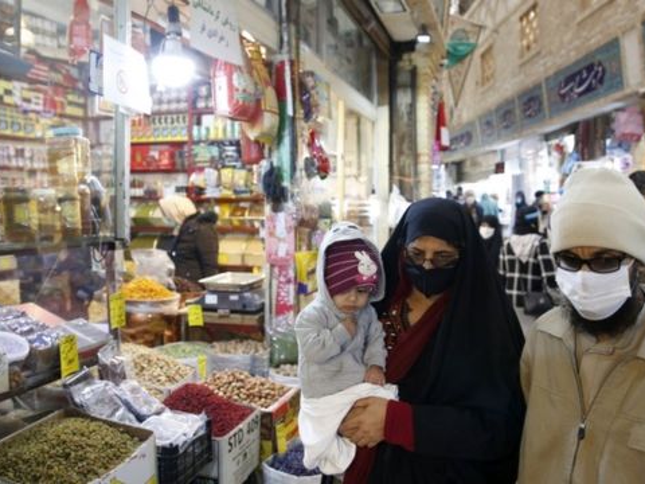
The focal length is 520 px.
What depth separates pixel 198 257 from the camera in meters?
5.68

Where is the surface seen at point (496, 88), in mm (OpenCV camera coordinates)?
(5407, -4775, 16019)

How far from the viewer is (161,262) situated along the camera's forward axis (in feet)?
16.3

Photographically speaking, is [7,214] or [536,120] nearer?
[7,214]

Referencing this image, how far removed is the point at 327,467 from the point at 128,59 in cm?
181

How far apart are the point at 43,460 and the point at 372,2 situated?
5078 millimetres

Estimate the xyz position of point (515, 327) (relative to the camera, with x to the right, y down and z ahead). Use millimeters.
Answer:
(605, 267, 1616)

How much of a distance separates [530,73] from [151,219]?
10276 millimetres

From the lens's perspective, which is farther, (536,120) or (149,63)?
(536,120)

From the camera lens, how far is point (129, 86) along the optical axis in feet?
7.40

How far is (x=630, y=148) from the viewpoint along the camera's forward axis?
8663 millimetres

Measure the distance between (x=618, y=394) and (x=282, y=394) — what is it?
1984 millimetres

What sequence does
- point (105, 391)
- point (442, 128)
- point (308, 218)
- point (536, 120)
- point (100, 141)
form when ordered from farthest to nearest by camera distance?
point (536, 120) → point (442, 128) → point (308, 218) → point (100, 141) → point (105, 391)

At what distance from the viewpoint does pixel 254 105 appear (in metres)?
3.20

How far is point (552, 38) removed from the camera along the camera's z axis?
11.4 meters

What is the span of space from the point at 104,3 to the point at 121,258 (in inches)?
45.3

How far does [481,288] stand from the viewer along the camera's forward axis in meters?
1.56

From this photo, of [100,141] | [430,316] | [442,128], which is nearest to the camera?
[430,316]

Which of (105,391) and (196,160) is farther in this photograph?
(196,160)

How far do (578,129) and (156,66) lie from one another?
951 centimetres

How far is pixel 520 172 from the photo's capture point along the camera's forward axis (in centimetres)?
1516

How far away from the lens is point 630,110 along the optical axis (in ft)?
27.8

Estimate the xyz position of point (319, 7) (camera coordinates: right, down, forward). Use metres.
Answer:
(-0.03, -1.98, 4.40)
